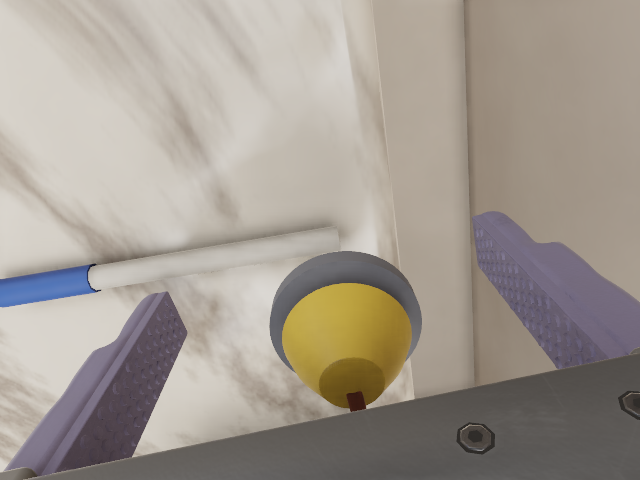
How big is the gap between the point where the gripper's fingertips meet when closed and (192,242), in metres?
0.057

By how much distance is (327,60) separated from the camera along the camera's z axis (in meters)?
0.143

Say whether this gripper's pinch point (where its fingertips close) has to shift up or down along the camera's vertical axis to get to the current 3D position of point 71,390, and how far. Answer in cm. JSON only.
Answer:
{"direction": "down", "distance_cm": 2.6}

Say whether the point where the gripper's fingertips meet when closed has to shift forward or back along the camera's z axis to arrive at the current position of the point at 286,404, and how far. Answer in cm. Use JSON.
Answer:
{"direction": "forward", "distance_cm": 5.4}

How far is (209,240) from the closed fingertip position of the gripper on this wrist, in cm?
5.0

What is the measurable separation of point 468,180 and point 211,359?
867 mm

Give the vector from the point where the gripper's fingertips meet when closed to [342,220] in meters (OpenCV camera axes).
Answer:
(0.008, -0.021, 0.015)

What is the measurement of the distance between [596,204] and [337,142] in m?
0.464

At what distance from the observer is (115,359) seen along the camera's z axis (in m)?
0.120

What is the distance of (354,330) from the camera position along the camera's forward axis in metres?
0.101

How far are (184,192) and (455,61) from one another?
831mm

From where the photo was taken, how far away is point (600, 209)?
48.6 centimetres

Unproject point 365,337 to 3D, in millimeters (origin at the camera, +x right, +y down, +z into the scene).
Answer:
(11, 23, 101)

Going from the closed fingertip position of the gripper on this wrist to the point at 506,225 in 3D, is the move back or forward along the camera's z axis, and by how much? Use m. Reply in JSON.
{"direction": "back", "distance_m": 0.023}

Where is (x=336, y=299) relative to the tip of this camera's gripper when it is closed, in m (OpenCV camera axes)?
(0.004, 0.001, -0.046)

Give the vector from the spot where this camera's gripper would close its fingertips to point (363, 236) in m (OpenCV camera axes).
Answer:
(0.017, -0.015, 0.018)

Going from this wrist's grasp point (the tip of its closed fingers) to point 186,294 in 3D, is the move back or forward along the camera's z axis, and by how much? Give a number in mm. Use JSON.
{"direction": "forward", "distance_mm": 28}

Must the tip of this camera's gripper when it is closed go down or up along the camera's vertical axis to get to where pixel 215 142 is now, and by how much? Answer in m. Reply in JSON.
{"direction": "up", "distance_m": 0.049}

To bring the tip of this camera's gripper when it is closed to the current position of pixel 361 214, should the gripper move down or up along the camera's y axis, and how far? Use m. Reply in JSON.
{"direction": "up", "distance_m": 0.024}

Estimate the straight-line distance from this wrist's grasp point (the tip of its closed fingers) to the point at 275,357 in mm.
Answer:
62
